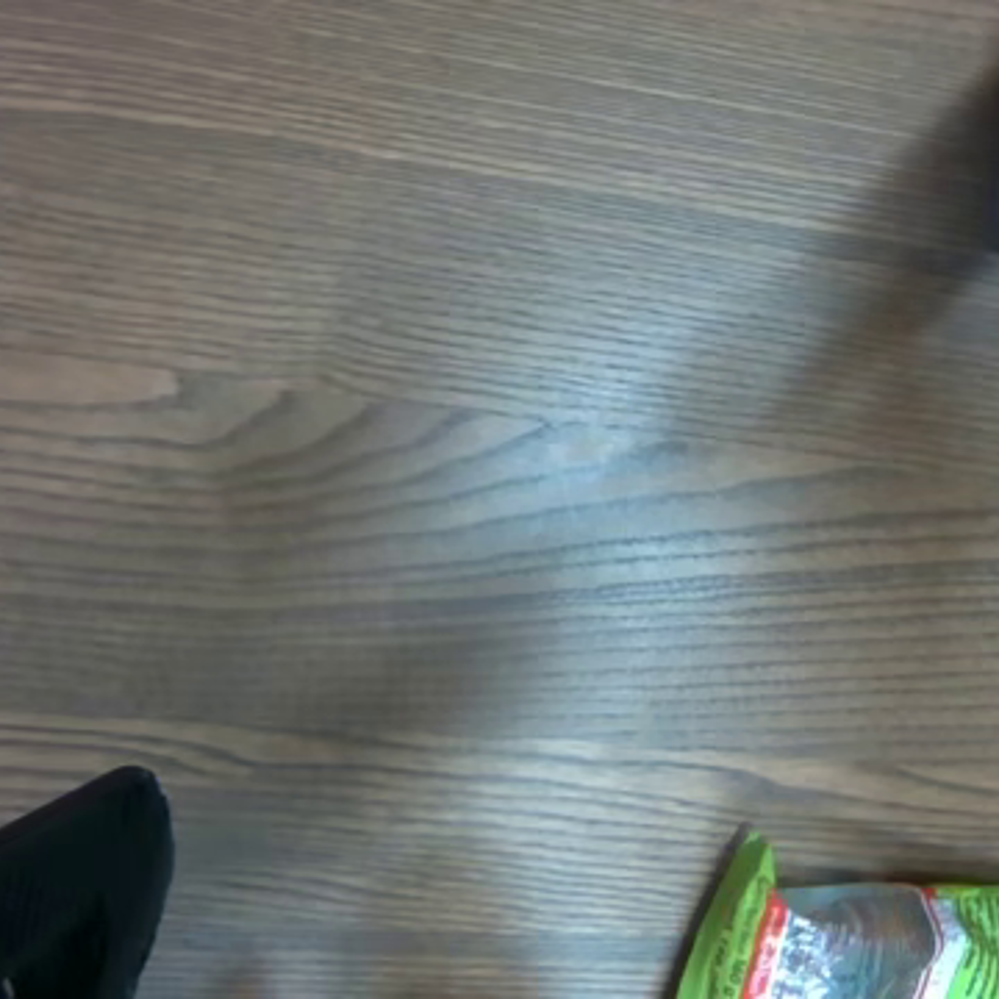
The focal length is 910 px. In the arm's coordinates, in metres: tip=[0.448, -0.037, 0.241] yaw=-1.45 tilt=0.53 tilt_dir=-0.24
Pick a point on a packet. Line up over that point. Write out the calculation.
Packet: at (853, 942)
Spot straight below the gripper: (497, 613)
Gap right in the picture ≈ 0.144 m
Gap up in the picture ≈ -0.134 m
Picture right, in the arm's axes = (cos(yaw), sin(yaw)) = (cos(-1.45), sin(-1.45)) = (0.121, -0.993)
Picture up, in the arm's axes = (-sin(yaw), cos(yaw)) = (0.993, 0.121)
Move = gap right · picture right + gap up · picture up = 0.144 · (0.121, -0.993) + (-0.134) · (0.993, 0.121) = (-0.116, -0.159) m
Target = tip + move = (0.448, -0.037) + (-0.116, -0.159) = (0.332, -0.196) m
Length of the move = √((-0.116)² + (-0.159)²) = 0.197 m
Lined up before the move (within 0.02 m)? 0.197 ≥ 0.02, so no
